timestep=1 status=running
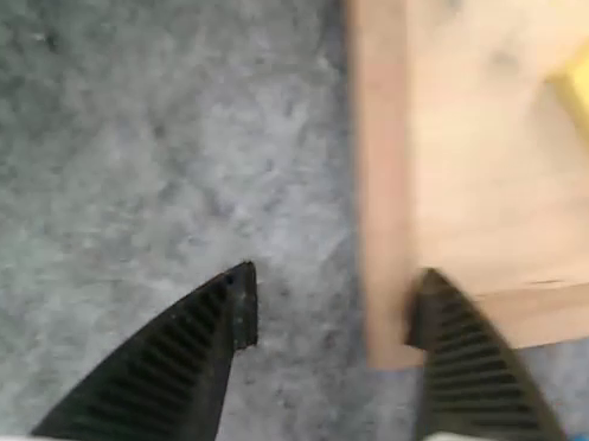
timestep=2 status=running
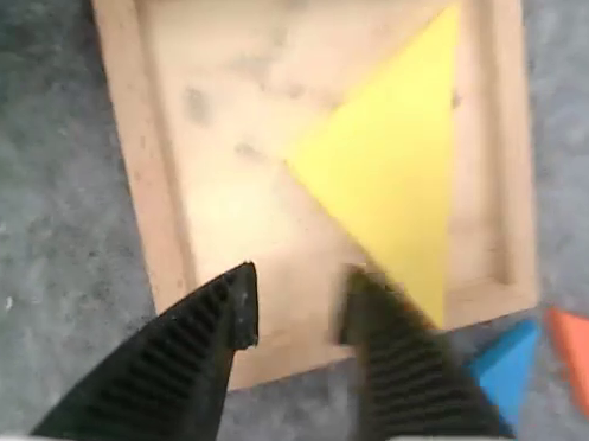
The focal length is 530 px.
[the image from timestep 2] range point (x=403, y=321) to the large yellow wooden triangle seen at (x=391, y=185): 5.9 cm
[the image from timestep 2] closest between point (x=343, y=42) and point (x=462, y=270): point (x=343, y=42)
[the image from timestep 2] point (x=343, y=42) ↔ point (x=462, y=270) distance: 8.4 cm
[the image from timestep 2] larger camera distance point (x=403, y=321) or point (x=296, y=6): point (x=296, y=6)
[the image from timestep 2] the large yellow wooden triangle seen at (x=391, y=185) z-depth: 15.9 cm
